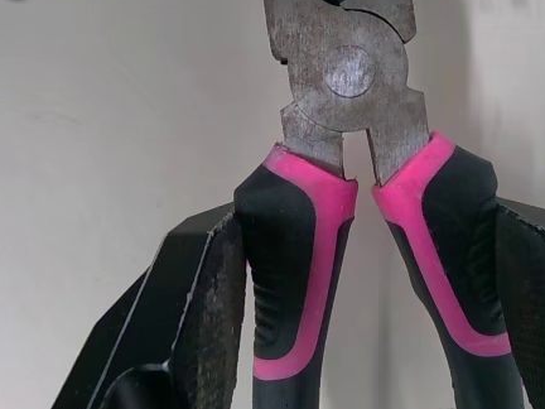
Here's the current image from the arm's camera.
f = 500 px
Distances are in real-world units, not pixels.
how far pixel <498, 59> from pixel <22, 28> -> about 11.2cm
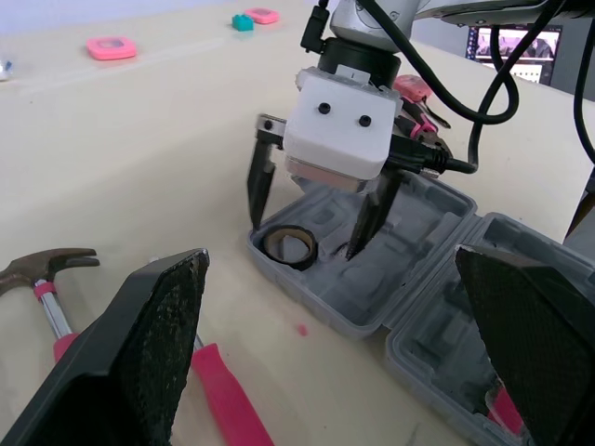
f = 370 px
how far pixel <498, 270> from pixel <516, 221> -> about 28.7cm
